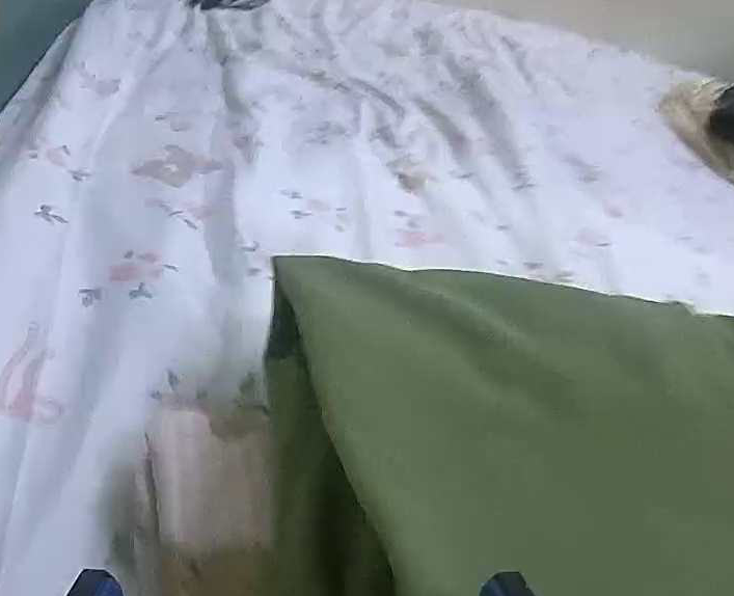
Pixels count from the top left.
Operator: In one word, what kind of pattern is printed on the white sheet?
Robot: Floral
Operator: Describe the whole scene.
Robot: A wrinkled white sheet printed with pink flowers and small leaves fills most of the view. A piece of green cloth lies over it at the lower right, beside a pale, pinkish-beige blocky object. Two dark blue tips, probably the gripper's, poke in at the bottom edge.
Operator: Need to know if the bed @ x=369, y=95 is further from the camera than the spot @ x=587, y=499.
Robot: Yes.
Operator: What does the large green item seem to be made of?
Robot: Woven fabric
